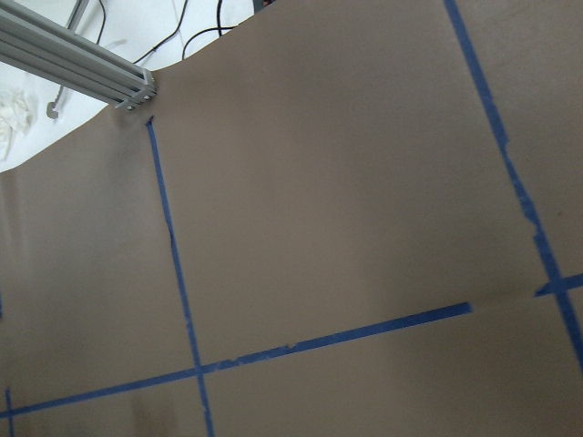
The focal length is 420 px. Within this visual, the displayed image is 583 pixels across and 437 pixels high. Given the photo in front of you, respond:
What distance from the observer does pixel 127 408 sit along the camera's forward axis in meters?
0.566

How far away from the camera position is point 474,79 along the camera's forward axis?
1.312ft

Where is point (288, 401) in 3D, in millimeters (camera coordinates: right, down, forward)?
(-5, 201, 459)

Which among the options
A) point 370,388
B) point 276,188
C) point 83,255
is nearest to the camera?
point 370,388

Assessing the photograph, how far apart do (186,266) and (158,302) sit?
6.6 centimetres

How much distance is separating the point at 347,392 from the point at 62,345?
457 millimetres

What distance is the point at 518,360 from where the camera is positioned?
36.2 cm

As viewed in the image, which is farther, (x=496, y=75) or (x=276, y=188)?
(x=276, y=188)

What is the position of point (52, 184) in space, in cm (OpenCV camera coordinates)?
(-39.1, -5.3, 68.4)

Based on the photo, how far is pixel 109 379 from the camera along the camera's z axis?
23.06 inches

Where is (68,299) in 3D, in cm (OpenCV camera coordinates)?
(-34.2, 12.5, 64.2)

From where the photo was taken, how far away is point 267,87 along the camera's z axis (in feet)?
1.670

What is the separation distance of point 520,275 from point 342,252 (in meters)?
0.166

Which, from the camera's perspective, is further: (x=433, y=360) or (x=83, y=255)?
(x=83, y=255)

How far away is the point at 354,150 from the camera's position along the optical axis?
0.450m

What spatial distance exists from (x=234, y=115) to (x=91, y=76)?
181 millimetres

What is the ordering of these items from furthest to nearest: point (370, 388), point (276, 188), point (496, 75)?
point (276, 188) → point (370, 388) → point (496, 75)

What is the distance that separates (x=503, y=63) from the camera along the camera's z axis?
1.276 feet

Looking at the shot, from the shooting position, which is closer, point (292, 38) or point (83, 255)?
point (292, 38)

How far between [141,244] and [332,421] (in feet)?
1.110

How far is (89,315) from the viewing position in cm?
61.6

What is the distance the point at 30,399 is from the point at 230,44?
2.039ft

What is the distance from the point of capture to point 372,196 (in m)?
0.436
